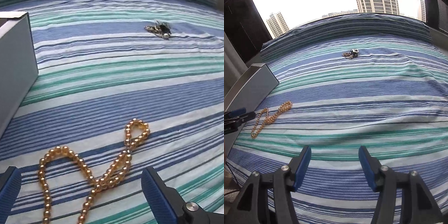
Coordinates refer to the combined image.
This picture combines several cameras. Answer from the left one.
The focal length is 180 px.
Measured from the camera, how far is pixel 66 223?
0.144 m

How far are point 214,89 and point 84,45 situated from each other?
248mm

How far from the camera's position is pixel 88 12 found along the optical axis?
39.0cm

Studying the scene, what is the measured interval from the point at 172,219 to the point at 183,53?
13.59 inches

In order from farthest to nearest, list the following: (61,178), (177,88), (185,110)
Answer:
(177,88)
(185,110)
(61,178)

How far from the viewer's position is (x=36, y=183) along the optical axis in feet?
0.528

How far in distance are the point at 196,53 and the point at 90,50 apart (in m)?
0.229

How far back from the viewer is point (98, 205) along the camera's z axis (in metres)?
0.161

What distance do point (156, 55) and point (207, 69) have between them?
116 mm

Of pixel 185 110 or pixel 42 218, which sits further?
pixel 185 110

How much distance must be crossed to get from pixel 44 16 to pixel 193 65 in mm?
341

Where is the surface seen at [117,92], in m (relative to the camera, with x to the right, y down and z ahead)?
(0.008, -0.027, 0.250)

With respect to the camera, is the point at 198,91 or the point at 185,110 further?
the point at 198,91

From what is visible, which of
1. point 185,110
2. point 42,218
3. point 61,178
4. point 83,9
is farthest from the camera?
point 83,9

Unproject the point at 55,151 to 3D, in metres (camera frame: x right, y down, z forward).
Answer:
(-0.059, 0.042, 0.184)

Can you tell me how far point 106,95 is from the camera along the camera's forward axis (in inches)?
9.62

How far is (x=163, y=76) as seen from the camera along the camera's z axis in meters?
0.287

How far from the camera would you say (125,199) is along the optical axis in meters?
0.169

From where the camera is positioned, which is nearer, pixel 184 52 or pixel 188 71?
pixel 188 71

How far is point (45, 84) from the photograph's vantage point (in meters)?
0.239

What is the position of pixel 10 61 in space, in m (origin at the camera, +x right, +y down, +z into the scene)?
(-0.104, -0.055, 0.163)

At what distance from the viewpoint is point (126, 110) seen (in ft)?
0.769

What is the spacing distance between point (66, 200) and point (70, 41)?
261 millimetres
